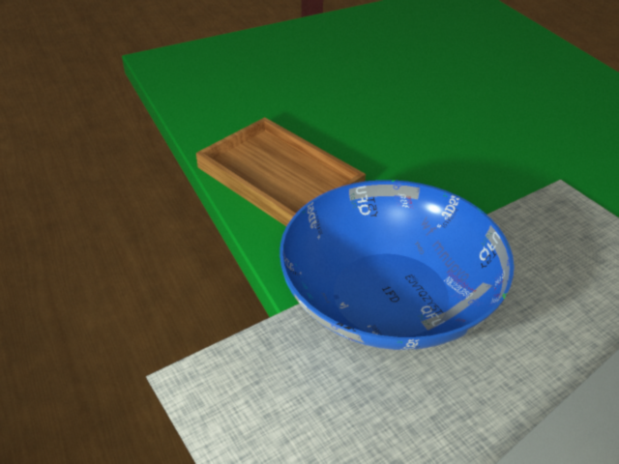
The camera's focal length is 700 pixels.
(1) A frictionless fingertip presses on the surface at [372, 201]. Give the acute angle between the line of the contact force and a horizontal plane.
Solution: 32 deg.
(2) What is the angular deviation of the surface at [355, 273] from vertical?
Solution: 90 deg.
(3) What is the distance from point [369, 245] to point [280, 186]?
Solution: 12 cm.
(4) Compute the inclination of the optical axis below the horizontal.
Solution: 41 deg.
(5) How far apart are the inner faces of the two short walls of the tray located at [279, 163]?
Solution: 13 cm.
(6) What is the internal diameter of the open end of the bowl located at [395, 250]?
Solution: 17 cm.
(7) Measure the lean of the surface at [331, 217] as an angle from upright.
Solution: 36 deg.
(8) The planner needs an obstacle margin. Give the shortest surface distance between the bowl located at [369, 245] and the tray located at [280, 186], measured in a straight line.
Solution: 3 cm.
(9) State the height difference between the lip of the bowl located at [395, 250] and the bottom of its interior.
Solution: 5 cm.
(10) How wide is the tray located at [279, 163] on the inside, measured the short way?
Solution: 8 cm.
